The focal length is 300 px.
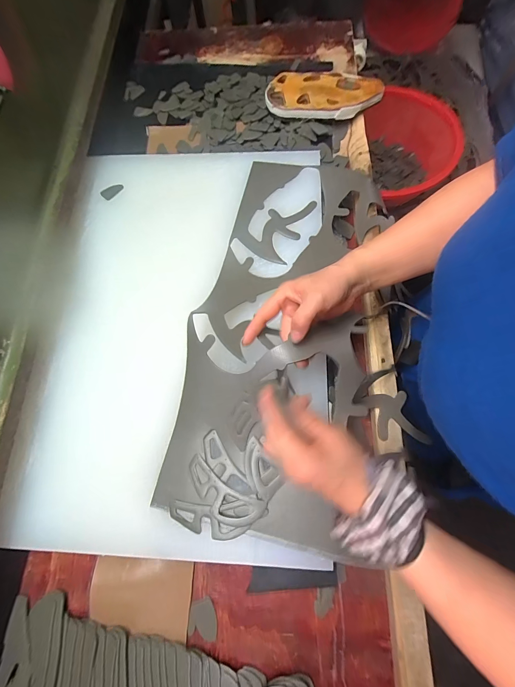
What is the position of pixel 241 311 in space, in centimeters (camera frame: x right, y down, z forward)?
(-2.1, -4.3, 39.3)

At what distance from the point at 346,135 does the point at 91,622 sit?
824 millimetres

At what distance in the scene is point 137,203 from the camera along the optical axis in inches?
19.33

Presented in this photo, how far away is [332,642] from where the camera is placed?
0.337 meters

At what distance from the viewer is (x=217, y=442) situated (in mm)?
364

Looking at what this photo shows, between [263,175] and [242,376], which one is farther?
[263,175]

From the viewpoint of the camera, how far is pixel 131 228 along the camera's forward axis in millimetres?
489

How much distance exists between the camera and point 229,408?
35.7 centimetres

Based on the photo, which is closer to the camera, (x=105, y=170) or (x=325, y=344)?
(x=325, y=344)

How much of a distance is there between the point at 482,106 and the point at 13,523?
1.717 meters

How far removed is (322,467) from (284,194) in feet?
1.340

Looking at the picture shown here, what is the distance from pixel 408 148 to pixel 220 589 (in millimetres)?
1211

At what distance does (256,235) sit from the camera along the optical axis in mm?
450

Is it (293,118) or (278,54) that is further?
(278,54)

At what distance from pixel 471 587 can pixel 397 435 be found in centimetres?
16.4

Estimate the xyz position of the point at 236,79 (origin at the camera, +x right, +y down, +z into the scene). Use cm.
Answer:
(-4.3, -53.5, 60.1)

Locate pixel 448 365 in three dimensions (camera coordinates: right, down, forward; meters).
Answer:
(0.143, 0.016, 0.221)

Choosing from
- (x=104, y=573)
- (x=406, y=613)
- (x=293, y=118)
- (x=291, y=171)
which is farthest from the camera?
(x=293, y=118)

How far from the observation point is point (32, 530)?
336 mm

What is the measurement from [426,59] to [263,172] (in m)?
1.187

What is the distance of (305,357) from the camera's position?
0.331 metres

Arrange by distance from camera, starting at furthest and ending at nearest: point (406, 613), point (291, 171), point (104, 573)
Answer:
point (291, 171)
point (104, 573)
point (406, 613)

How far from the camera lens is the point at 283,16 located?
126.1cm
